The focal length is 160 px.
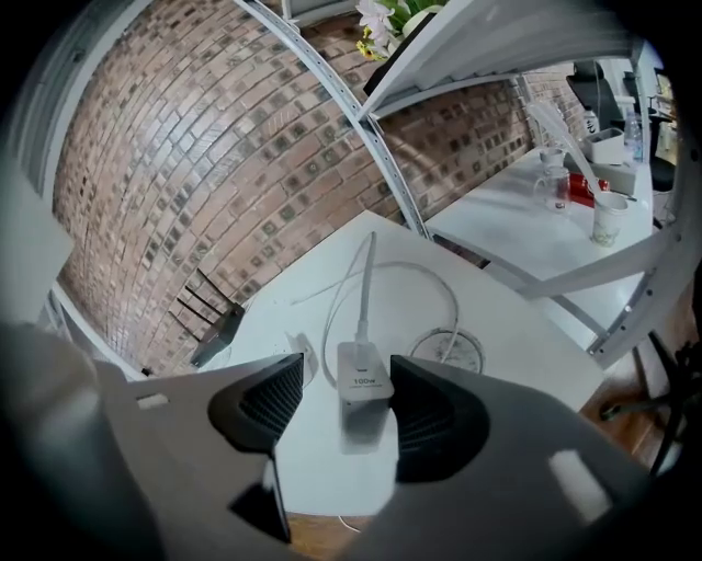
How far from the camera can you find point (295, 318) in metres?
0.302

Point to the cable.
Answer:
(362, 284)

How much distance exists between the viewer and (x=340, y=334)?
0.680 feet

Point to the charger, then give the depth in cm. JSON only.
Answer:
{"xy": [364, 377], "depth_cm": 7.4}

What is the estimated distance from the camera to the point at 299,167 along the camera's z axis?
0.442 meters

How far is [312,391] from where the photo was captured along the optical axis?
0.529ft

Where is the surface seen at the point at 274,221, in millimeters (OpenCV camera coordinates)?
(-242, -173, 507)

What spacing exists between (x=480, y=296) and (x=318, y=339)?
0.205 metres

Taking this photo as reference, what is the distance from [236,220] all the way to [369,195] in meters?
0.453

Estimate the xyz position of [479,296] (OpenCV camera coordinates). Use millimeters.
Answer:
(126, 21, 134)

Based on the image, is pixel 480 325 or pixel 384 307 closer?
pixel 480 325

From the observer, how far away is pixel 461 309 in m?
0.138

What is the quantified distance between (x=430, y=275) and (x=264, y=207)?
0.516 metres

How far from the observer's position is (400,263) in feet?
0.781

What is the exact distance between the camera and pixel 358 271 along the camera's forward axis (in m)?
0.293

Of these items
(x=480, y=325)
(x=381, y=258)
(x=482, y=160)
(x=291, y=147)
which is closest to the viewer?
(x=480, y=325)

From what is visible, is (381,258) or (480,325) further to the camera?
(381,258)

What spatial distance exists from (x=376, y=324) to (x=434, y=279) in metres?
0.086

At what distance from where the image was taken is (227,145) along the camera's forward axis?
36.1 cm
